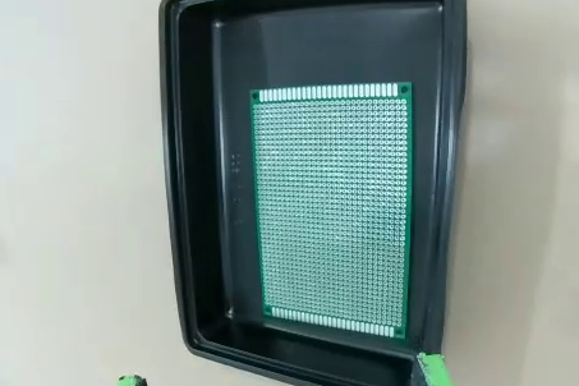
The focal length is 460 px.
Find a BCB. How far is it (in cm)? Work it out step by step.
Position in the image: (331, 203)
Opposite edges: (331, 86), (331, 327)
Size in the image = 327 - 86 = 241 px
Physical size ~ 12.0 cm
Distance from the camera = focal length * physical size / size in the image = 460 * 12.0 / 241 = 22.9 cm
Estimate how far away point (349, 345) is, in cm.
23.5
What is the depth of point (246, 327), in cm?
25.6
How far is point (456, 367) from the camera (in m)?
0.215
